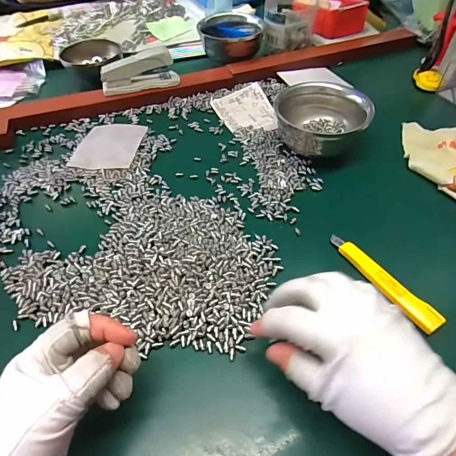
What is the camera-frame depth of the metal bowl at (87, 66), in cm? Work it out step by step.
Edges: (59, 54), (101, 86)
Physical size across the view ≈ 10.1 cm
Apparent size = √((101 − 59)² + (86 − 54)²) = 53 px
Focal length ≈ 330 px
Distance from the camera = focal length × physical size ÷ apparent size = 330 × 10.1 ÷ 53 = 62.9 cm
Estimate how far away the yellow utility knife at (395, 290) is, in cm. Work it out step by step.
Edges: (333, 235), (436, 330)
Physical size across the view ≈ 14.0 cm
Apparent size = √((436 − 333)² + (330 − 235)²) = 140 px
Distance from the camera = focal length × physical size ÷ apparent size = 330 × 14.0 ÷ 140 = 33.0 cm
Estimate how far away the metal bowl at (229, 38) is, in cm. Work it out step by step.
Edges: (197, 29), (262, 29)
Physical size across the view ≈ 12.8 cm
Apparent size = 262 − 197 = 65 px
Distance from the camera = focal length × physical size ÷ apparent size = 330 × 12.8 ÷ 65 = 65.0 cm
